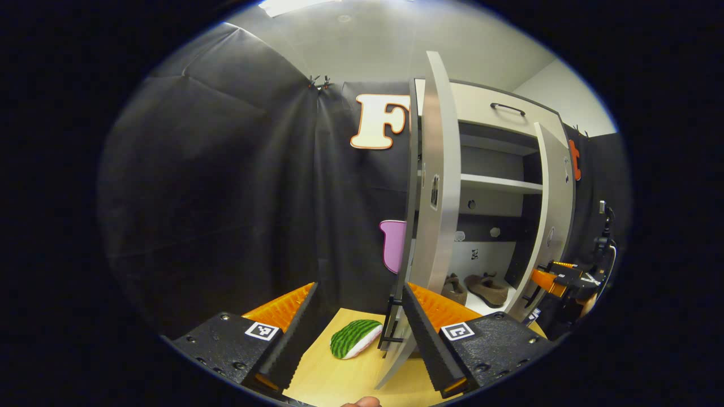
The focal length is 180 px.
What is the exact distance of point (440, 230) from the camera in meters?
0.137

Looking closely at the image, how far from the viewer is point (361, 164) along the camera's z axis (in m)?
0.695

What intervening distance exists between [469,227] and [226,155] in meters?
0.795

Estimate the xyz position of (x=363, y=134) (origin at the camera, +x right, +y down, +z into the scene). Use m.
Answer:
(0.009, -0.331, 0.672)

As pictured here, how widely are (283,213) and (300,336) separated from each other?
52.0 centimetres

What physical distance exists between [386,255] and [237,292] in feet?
1.835

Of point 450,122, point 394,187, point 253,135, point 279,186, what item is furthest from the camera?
point 394,187

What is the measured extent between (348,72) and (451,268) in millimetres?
1163

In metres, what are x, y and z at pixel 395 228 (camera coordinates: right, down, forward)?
(0.129, 0.089, 0.677)

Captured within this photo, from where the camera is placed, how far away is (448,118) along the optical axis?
0.418 ft

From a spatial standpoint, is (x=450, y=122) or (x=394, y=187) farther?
(x=394, y=187)

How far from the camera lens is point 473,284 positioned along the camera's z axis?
1.708 feet

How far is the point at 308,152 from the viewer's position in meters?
0.658

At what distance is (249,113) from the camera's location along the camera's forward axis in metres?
0.352

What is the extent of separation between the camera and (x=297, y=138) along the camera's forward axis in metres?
0.583

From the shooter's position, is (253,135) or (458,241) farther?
(458,241)

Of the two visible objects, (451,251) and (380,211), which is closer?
(451,251)

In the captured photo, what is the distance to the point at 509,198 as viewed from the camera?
535mm

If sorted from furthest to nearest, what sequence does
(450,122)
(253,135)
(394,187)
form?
1. (394,187)
2. (253,135)
3. (450,122)

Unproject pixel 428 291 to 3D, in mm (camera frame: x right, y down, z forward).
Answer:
(51, 73, 118)

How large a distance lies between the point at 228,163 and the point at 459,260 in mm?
828

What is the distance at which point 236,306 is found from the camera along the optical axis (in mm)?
327

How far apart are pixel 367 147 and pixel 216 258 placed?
65.5 cm
